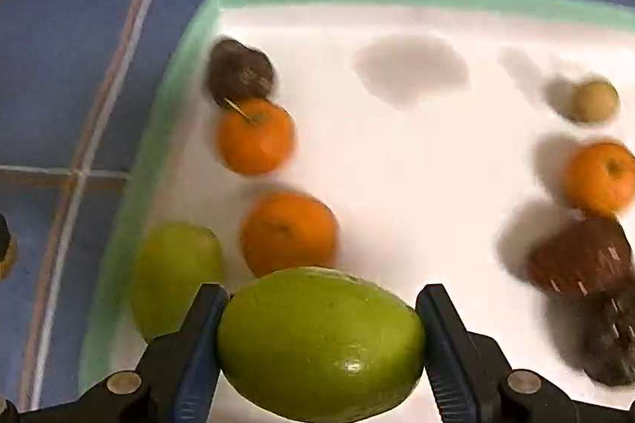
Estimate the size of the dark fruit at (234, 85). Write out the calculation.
True span ≈ 3.3 cm
Opposite edges: (224, 109), (252, 48)
Span in pixels = √((252 - 224)² + (109 - 48)²) = 67 px
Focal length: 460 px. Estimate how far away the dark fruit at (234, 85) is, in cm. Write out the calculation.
Depth = focal length × true span / span in pixels = 460 × 3.3 / 67 = 22.7 cm
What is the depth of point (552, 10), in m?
0.214
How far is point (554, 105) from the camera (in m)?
0.212
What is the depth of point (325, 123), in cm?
22.5
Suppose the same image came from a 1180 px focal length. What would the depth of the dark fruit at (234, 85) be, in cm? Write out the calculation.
Depth = focal length × true span / span in pixels = 1180 × 3.3 / 67 = 58.1 cm
